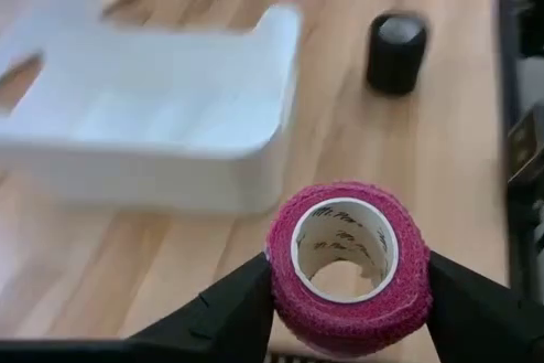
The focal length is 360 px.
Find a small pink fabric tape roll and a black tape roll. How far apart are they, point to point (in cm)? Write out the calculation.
Small pink fabric tape roll: pixel (344, 221), depth ≈ 11.3 cm
Black tape roll: pixel (398, 38), depth ≈ 27.8 cm
Gap across the image ≈ 14.5 cm
Depth gap = 27.8 - 11.3 = 16.5 cm
Total distance = √(gap across the image² + depth gap²) = √(14.5² + 16.5²) = 22.0 cm
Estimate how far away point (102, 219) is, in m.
0.256
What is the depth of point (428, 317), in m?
0.093
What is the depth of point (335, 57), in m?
0.345
